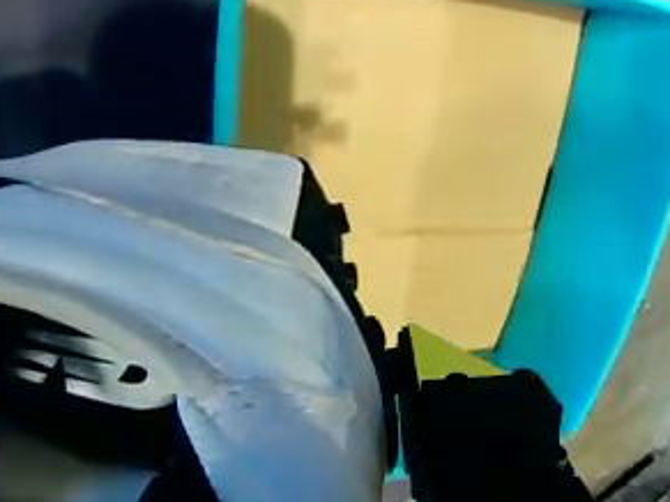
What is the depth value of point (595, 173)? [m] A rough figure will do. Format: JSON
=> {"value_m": 0.35}
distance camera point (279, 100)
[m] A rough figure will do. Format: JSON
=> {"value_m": 0.33}
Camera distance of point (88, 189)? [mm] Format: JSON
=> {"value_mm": 110}
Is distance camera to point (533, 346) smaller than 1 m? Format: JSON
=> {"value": true}
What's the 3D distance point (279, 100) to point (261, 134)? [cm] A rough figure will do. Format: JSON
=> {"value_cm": 3}
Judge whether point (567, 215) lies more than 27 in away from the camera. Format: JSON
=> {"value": false}
